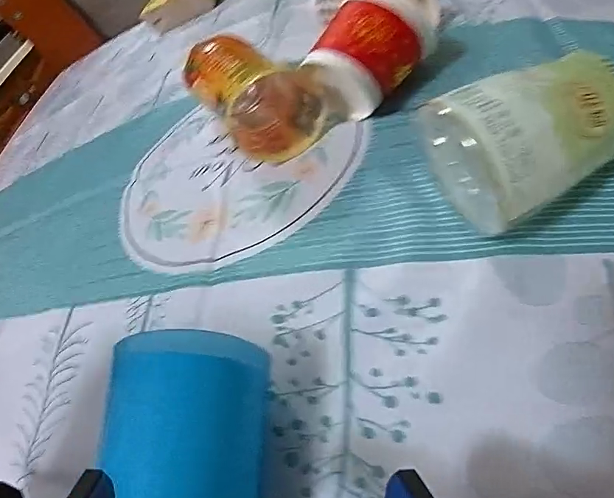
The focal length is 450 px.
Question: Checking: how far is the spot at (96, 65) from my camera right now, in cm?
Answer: 66.8 cm

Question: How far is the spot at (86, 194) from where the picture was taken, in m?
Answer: 0.390 m

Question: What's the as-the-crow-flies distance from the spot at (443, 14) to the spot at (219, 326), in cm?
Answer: 31.9 cm

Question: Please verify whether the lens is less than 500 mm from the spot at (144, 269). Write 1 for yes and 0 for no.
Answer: 1

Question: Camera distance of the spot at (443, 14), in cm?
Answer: 34.3 cm

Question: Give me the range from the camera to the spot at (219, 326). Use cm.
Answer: 23.4 cm

